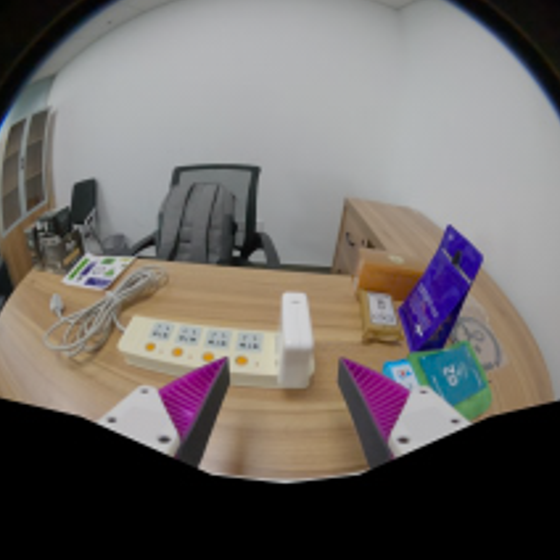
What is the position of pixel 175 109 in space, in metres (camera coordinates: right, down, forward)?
(-0.683, -1.087, 1.057)

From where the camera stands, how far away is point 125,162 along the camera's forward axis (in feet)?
4.030

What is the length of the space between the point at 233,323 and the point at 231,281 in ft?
0.373

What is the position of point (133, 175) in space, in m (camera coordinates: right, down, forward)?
(-1.074, -0.747, 1.297)

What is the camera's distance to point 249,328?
351 mm

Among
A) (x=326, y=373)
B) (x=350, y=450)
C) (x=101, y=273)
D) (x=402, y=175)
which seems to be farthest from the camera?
(x=402, y=175)

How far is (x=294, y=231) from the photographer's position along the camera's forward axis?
1.586m

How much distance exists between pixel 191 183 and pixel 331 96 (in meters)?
1.015

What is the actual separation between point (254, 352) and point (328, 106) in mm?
1442

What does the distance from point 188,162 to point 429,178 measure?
1.467 meters

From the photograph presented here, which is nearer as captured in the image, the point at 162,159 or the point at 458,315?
the point at 458,315

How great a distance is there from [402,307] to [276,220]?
4.138ft

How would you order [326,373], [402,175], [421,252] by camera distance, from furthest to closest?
[402,175] > [421,252] > [326,373]

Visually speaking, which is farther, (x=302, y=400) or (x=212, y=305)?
(x=212, y=305)

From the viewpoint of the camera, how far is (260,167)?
911 mm

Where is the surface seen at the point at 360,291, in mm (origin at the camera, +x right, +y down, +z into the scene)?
(151, 23, 416)

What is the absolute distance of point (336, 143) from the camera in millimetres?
1236

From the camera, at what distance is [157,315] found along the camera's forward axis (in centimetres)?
35.0

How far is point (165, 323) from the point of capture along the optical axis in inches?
11.66

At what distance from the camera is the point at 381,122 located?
1125 mm

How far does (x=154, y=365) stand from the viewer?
25.5 centimetres

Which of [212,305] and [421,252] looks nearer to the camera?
[212,305]

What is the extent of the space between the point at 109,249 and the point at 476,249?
6.805 ft
